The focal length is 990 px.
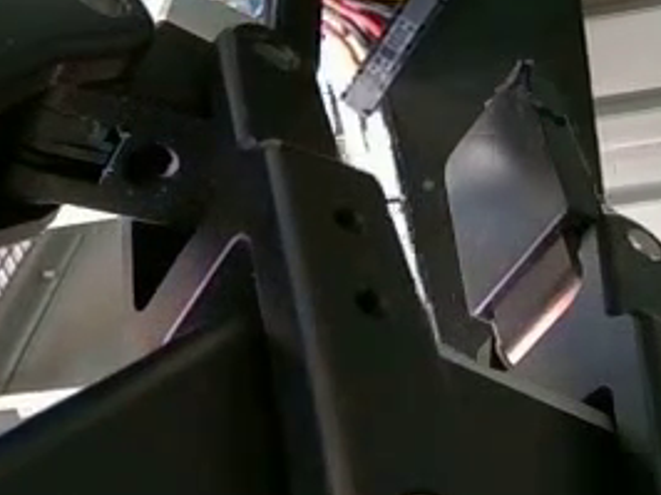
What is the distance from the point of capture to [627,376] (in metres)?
0.102

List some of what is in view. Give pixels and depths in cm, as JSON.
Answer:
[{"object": "plug", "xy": [383, 48], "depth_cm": 14.9}]

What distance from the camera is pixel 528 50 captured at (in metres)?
0.163

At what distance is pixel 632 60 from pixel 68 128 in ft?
0.932

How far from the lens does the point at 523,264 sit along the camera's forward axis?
0.133m

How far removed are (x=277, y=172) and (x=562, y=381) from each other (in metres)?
0.044

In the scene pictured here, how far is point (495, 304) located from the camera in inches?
5.39

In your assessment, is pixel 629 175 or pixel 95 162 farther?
pixel 629 175

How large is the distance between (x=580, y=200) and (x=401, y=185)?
57mm

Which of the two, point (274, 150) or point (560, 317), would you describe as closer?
point (274, 150)

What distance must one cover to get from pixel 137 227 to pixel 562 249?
2.10 inches

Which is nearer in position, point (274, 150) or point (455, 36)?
point (274, 150)

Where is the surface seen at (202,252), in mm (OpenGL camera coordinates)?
(-13, 0, -102)

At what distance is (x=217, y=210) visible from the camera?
0.100 metres

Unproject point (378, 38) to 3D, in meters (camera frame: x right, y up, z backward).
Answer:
(0.007, 0.032, -0.149)

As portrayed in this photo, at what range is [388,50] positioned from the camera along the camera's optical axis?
14.9 cm

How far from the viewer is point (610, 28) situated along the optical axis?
343 millimetres

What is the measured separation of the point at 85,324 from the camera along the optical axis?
11.77 inches
